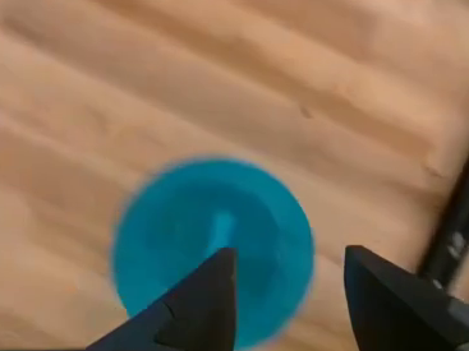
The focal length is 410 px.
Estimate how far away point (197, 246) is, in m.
0.28
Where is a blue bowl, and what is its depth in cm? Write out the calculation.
Pixel: (214, 204)
Opposite edges: (121, 217), (310, 278)
Size in pixels = sqrt((310 - 121)^2 + (278 - 217)^2) = 199 px
True size ≈ 13.7 cm
Depth = focal length * true size / size in pixels = 410 * 13.7 / 199 = 28.2 cm
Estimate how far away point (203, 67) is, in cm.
28.1
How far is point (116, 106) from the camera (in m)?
0.28
